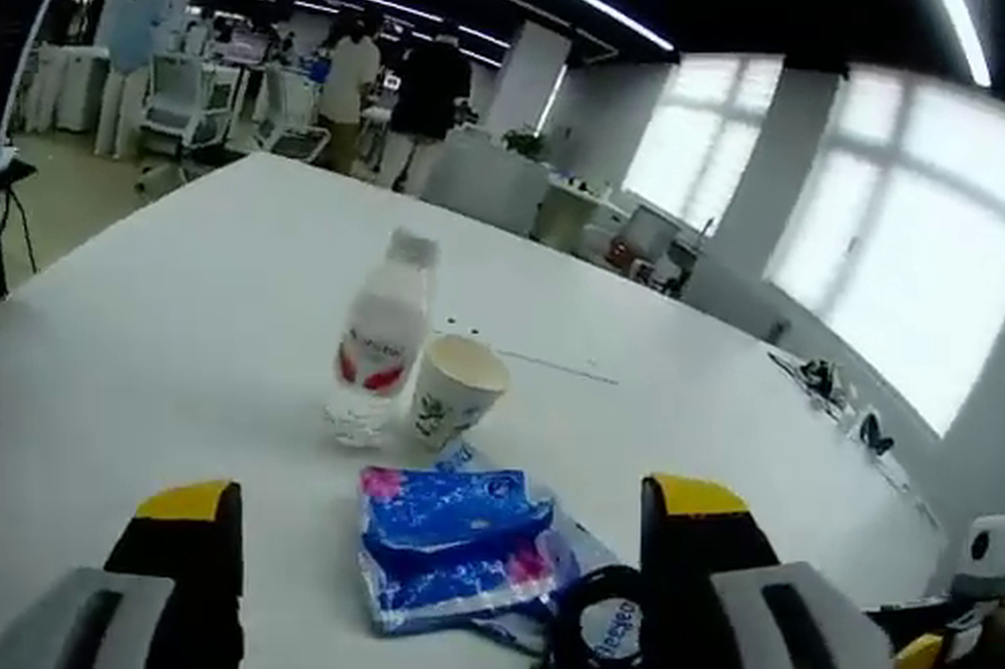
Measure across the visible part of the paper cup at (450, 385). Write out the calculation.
True size: about 9.1 cm
Endpoints: (411, 425), (488, 348)
Size in the image = sqrt((488 - 411)^2 + (425 - 348)^2) = 109 px
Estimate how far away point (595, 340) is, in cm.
69.0
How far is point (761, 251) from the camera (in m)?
2.33
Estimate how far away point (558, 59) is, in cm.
524.1
